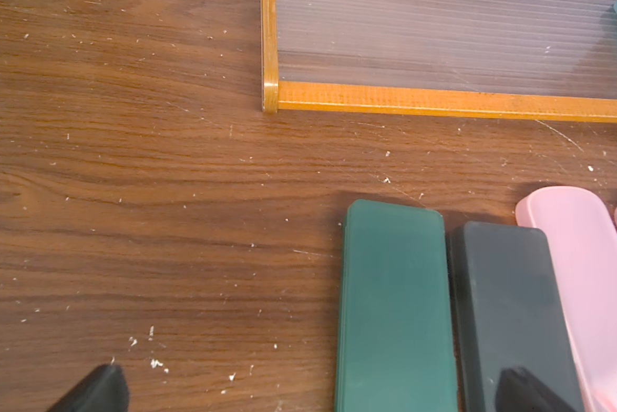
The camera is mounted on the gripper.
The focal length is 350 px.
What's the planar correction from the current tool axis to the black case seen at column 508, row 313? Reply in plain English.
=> Aligning the claw with the black case seen at column 508, row 313 in the gripper frame takes 0.124 metres to the right and 0.096 metres down.
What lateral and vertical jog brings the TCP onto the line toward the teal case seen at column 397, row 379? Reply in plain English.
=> 0.044 metres to the right and 0.106 metres down, roughly.
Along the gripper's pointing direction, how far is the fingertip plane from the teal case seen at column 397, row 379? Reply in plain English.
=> That'd be 0.071 metres.
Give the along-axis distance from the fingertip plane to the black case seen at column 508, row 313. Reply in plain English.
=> Around 0.108 metres forward.
